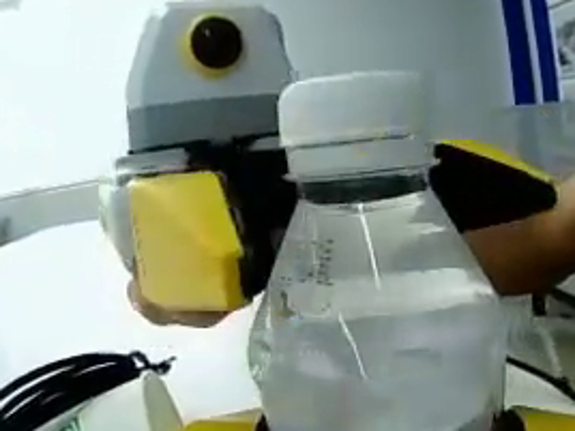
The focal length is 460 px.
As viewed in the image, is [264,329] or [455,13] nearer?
[264,329]

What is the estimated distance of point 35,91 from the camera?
7.452ft

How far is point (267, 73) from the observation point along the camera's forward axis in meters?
0.20

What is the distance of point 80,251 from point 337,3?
181.3cm

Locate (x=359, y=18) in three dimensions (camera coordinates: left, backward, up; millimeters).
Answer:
(-338, -2209, 1033)

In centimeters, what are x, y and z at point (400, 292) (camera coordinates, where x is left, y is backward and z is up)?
(-2.1, -8.4, -1.5)

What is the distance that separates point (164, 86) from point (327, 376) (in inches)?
5.62

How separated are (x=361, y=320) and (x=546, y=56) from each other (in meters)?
2.23

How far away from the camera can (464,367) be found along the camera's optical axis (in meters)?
0.08

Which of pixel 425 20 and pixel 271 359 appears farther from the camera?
pixel 425 20

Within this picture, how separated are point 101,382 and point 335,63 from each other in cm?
224.0

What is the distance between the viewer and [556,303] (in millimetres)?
1909

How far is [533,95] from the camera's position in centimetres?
199.3

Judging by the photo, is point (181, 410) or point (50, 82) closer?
point (181, 410)

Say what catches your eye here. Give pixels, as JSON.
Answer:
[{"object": "black cable", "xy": [56, 393]}, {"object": "clear water bottle", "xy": [376, 410]}]

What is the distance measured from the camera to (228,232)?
91 mm

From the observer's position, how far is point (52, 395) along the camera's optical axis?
0.639 feet

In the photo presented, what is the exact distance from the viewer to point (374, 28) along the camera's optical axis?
87.24 inches
